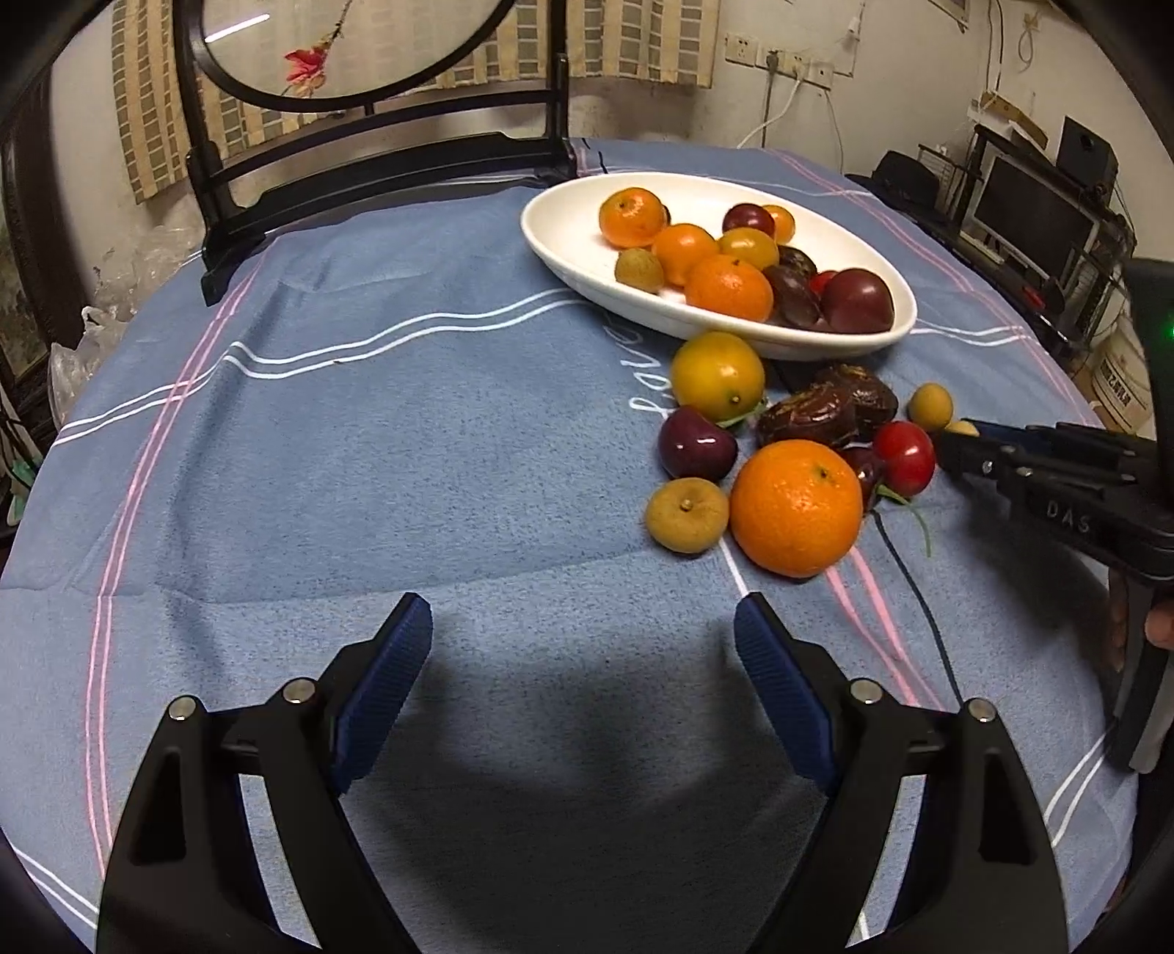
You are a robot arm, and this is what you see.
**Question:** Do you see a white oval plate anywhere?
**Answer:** yes

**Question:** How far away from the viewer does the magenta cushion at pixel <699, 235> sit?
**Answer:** not visible

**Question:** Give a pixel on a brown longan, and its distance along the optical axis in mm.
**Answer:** <686, 514>, 134mm

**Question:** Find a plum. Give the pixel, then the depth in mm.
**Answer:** <695, 442>, 149mm

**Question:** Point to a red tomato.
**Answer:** <906, 456>

